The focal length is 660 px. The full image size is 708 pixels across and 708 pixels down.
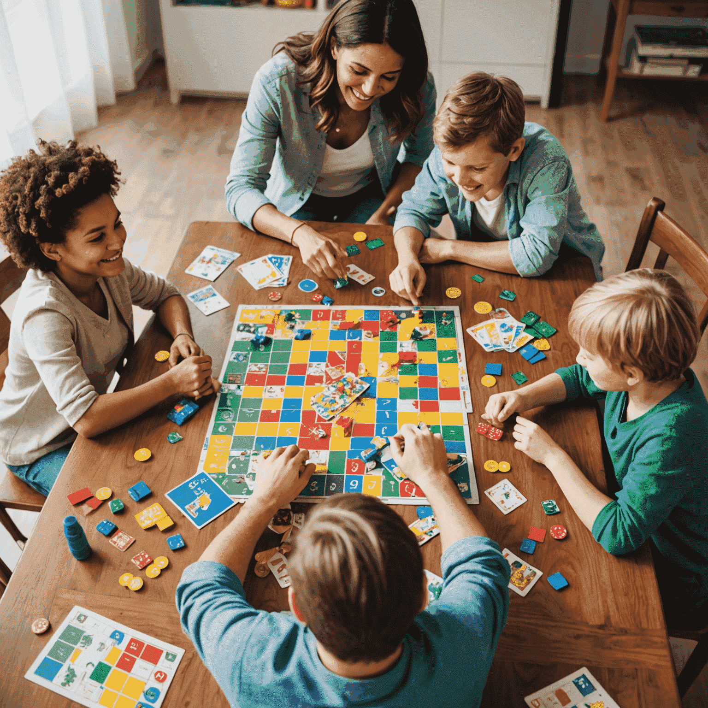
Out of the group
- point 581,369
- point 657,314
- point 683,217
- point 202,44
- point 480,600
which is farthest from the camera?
point 202,44

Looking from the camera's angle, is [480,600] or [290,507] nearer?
[480,600]

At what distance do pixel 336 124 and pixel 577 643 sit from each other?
167 centimetres

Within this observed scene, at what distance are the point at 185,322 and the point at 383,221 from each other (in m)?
0.88

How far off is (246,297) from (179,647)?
2.86ft

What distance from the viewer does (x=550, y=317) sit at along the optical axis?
5.19 feet

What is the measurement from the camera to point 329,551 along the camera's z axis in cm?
77

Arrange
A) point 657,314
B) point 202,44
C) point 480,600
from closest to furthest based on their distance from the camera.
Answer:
point 480,600
point 657,314
point 202,44

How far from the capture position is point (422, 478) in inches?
47.1

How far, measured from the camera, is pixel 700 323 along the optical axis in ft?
5.45

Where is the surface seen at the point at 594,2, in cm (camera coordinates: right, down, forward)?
(158, -231, 430)

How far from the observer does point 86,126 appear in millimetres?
4141

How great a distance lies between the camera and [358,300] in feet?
5.40

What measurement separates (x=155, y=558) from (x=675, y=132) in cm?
412

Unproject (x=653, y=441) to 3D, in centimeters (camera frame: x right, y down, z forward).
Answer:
(54, 16, 117)

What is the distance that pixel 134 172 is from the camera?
3.79 m

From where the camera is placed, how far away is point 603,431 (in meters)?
1.50

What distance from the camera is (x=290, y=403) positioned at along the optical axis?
1395 mm

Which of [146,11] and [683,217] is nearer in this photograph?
[683,217]

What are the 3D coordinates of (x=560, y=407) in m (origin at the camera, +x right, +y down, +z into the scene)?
(0.44, 0.11, 1.38)

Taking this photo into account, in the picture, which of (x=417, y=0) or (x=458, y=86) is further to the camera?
(x=417, y=0)

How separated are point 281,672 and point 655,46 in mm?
4263

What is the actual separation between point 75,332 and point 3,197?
0.32m
